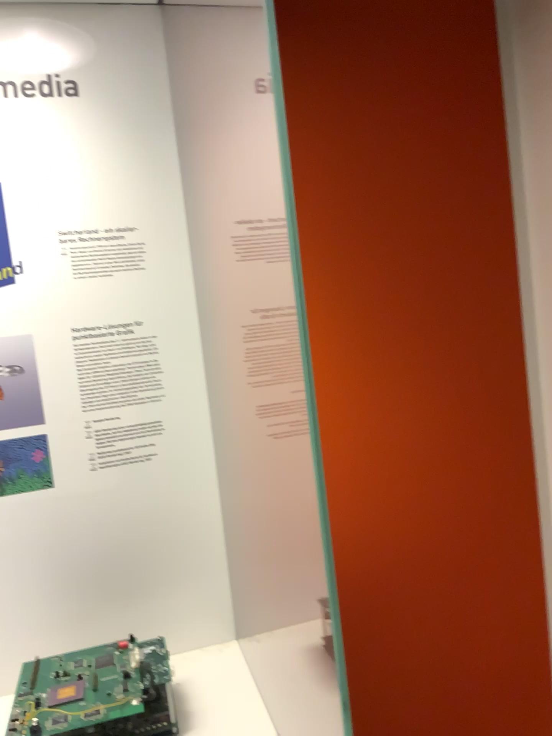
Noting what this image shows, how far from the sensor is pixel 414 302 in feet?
3.87

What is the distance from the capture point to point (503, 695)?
4.18 feet

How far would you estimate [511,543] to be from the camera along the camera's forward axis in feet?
4.18

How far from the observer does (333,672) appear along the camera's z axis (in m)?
0.95

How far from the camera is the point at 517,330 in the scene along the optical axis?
4.13 feet

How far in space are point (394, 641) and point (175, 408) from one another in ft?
2.49

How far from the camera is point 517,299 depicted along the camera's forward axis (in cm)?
125

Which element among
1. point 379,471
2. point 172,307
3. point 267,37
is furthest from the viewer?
point 379,471

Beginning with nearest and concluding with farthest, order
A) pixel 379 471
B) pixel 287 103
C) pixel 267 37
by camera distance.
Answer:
pixel 267 37 < pixel 287 103 < pixel 379 471

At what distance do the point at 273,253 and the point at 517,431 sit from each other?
82 cm

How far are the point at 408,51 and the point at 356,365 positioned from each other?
0.60 meters

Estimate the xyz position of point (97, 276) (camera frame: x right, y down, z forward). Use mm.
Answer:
(-183, -87, 629)

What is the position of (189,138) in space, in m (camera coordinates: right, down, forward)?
(-0.11, -0.28, 0.77)

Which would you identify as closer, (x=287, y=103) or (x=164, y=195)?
(x=164, y=195)

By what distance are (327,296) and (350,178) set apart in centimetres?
22

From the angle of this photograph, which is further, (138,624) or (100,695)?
(138,624)

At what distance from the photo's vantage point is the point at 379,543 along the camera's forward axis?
118 cm

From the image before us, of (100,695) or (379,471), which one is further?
(379,471)

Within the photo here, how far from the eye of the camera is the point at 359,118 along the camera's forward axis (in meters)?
1.13

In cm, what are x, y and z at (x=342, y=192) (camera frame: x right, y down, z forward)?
(12, -31, 113)

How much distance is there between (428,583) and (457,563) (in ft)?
0.24

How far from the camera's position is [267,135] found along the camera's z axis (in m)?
0.67

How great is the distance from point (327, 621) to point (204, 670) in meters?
0.23
